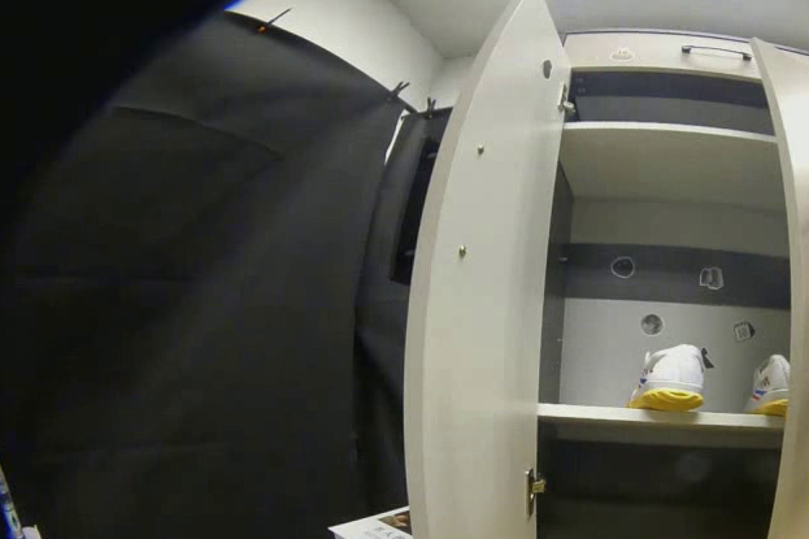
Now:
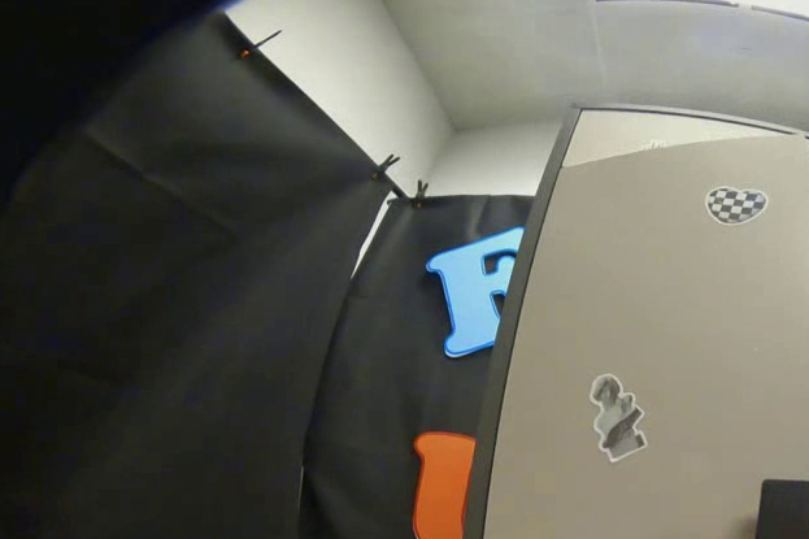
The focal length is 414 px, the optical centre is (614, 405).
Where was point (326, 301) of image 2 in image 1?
[362, 198]
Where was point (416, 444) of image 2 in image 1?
hidden
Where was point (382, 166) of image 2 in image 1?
[394, 91]
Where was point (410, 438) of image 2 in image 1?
hidden
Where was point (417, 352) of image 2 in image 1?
hidden
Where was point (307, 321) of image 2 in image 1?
[348, 214]
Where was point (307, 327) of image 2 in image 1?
[349, 218]
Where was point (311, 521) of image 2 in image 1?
[362, 379]
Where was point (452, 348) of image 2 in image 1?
hidden
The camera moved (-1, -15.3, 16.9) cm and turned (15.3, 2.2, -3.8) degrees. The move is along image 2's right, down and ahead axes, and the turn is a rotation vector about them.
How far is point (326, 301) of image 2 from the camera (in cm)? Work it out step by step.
Match in image 1: (362, 198)
Lens distortion: too large to triangulate
Depth ≈ 69.6 cm
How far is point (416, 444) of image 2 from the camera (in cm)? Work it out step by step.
Match in image 1: hidden, so can't triangulate
Depth ≈ 75.3 cm
